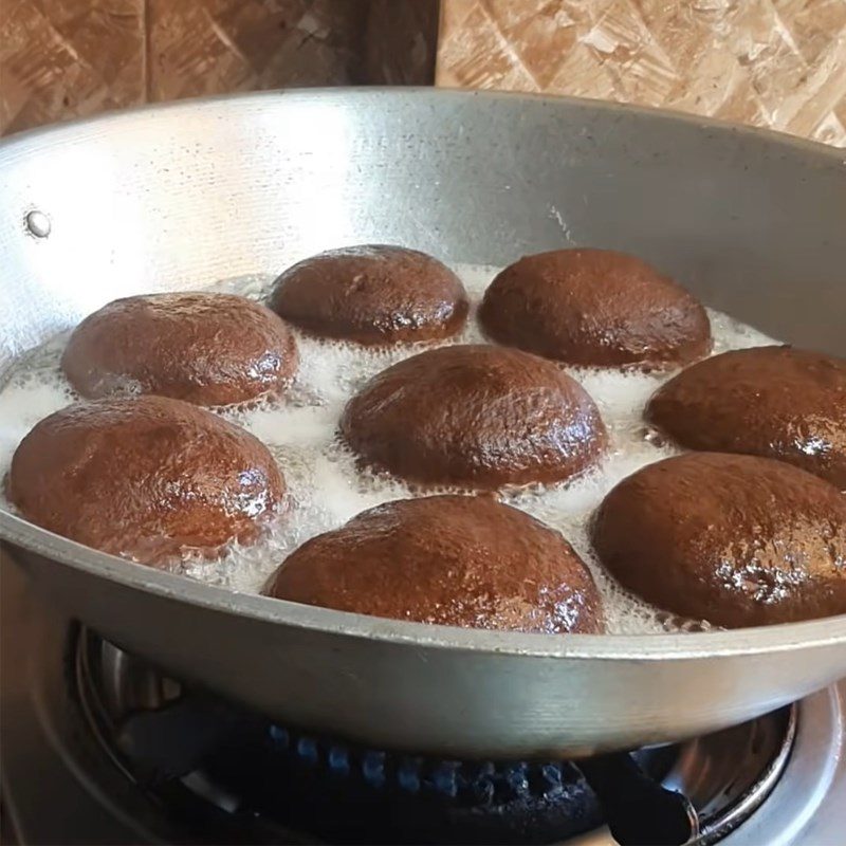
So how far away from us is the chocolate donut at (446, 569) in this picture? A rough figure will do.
476 millimetres
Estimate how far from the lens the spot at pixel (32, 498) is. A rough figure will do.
520 millimetres
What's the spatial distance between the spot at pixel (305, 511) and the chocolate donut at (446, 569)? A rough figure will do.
93 millimetres
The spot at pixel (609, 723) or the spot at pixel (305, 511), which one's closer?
the spot at pixel (609, 723)
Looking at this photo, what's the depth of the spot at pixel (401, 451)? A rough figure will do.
568 millimetres
